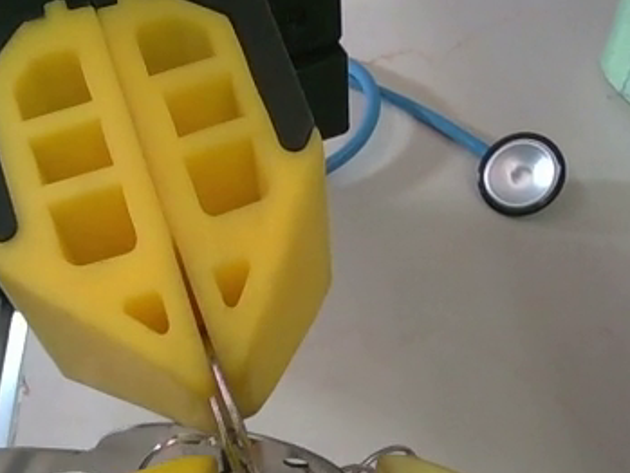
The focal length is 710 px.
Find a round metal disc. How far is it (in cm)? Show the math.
Location: (520, 166)
Endpoints: (479, 175), (564, 175)
Size in pixels = 564 - 479 = 85 px
Real size ≈ 4.3 cm
Depth = focal length * real size / size in pixels = 710 * 4.3 / 85 = 35.9 cm
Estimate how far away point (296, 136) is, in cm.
10.3
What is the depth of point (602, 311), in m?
0.335
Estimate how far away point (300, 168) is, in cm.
10.1
